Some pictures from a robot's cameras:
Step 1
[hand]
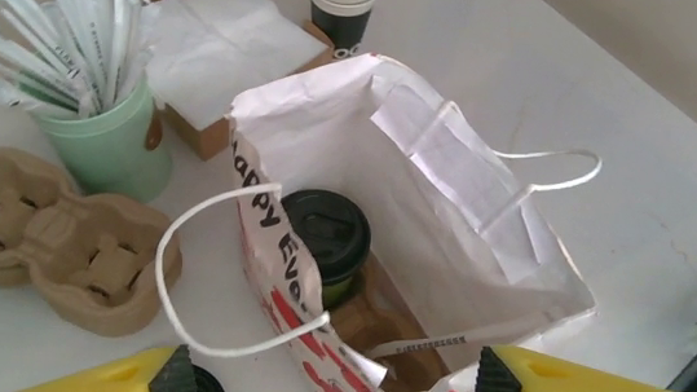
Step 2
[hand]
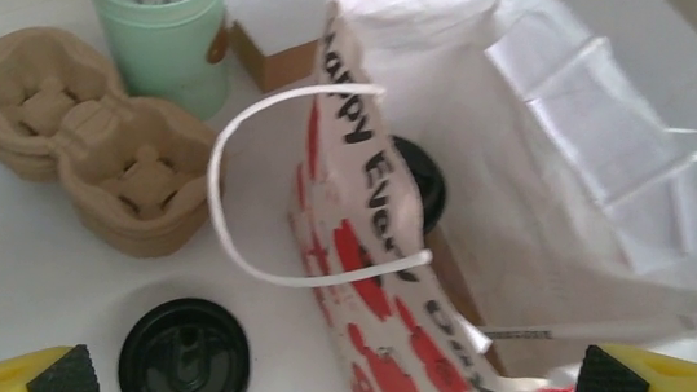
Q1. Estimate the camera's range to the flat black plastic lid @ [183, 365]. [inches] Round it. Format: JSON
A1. {"estimate_in": 14}

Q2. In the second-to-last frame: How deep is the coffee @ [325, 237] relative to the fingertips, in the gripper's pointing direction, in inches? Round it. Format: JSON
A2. {"estimate_in": 11}

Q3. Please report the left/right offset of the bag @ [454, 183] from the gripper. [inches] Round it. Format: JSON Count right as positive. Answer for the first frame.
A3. {"right_in": 3}

